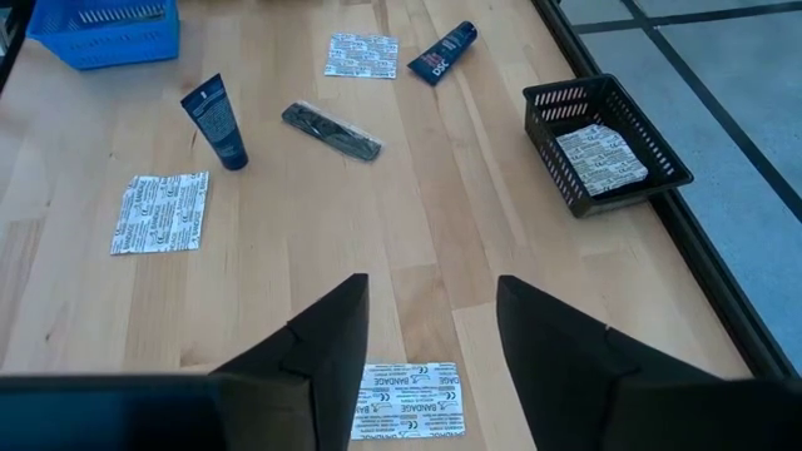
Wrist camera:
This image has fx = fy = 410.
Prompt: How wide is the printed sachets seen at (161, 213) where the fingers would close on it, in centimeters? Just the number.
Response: 8.6

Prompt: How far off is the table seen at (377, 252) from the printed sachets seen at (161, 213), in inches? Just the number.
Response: 8.8

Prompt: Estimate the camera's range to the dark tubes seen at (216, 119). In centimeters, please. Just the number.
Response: 38.2

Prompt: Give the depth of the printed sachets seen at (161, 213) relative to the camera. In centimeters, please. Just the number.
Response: 40.9

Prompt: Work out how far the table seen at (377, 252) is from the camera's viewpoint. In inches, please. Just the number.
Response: 15.6

